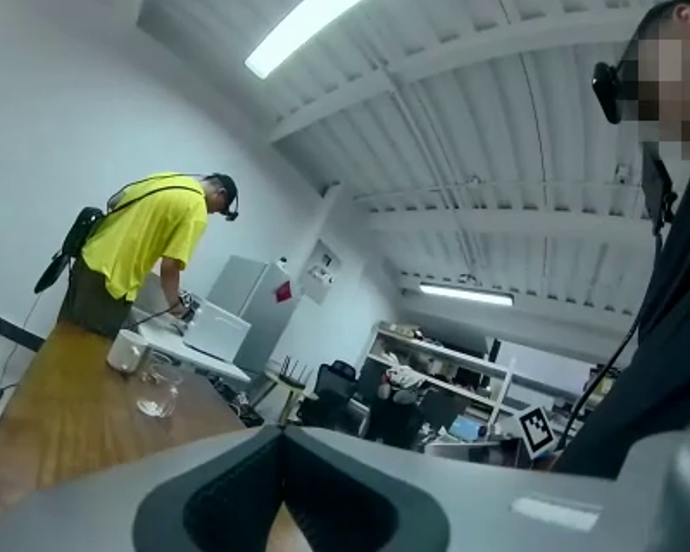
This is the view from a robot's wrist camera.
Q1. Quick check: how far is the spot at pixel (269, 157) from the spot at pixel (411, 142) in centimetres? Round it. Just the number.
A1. 136

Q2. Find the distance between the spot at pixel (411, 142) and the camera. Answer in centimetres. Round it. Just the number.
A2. 217

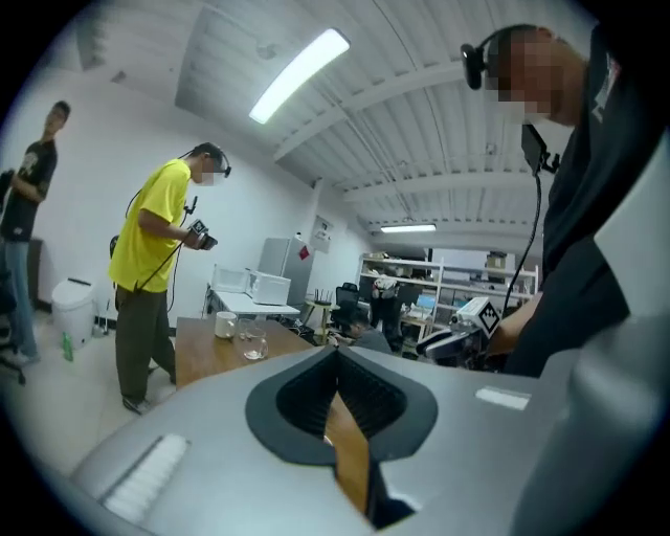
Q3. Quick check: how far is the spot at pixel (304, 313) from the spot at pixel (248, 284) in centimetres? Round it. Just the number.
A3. 109

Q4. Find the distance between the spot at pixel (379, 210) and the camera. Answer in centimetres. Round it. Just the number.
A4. 352

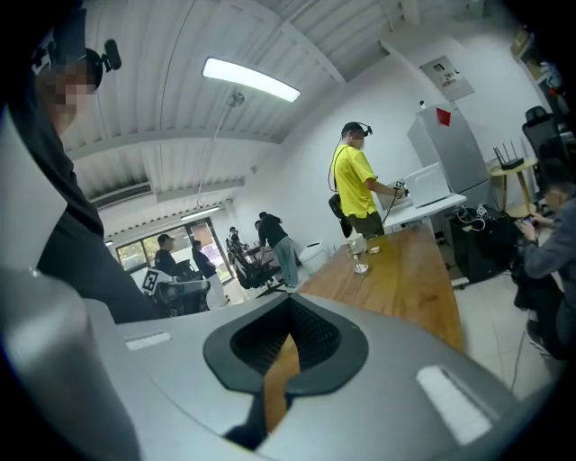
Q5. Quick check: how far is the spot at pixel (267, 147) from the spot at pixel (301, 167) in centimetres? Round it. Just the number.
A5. 110

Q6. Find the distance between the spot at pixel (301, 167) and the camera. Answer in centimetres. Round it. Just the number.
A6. 254

